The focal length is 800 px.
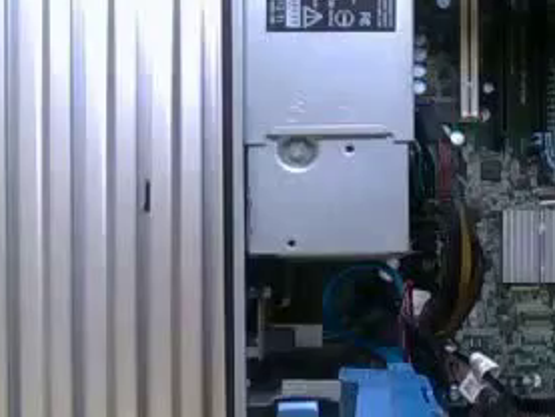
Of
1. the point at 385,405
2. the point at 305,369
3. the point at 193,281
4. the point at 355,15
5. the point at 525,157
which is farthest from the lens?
the point at 193,281

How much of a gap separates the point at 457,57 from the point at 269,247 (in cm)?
19.9

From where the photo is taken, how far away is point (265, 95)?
312 mm

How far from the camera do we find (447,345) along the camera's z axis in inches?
15.06

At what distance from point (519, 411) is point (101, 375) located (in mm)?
247

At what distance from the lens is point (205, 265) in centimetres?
47.6

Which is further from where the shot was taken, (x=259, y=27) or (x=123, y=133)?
(x=123, y=133)

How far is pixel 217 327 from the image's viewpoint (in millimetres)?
471

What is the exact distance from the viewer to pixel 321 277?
1.256 feet

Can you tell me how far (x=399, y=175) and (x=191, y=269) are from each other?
0.202 metres

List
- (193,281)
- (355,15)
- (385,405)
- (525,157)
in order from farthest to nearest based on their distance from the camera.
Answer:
(193,281) > (525,157) > (355,15) > (385,405)

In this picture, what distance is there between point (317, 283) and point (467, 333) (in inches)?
4.33

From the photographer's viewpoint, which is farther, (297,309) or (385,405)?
(297,309)

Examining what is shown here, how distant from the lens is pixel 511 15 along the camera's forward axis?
45.0 centimetres

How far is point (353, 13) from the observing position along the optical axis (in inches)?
12.29

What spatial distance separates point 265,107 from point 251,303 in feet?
0.264

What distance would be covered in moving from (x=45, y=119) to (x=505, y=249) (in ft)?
0.922

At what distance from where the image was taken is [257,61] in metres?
0.313

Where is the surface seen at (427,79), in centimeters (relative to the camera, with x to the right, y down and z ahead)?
(8.4, -7.1, 44.9)

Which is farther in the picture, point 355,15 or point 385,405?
point 355,15

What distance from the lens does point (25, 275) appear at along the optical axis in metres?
0.481

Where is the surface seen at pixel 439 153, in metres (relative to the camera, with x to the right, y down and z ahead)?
(0.077, -0.026, 0.379)

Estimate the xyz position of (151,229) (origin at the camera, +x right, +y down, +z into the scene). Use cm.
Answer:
(-7.5, 1.4, 48.0)
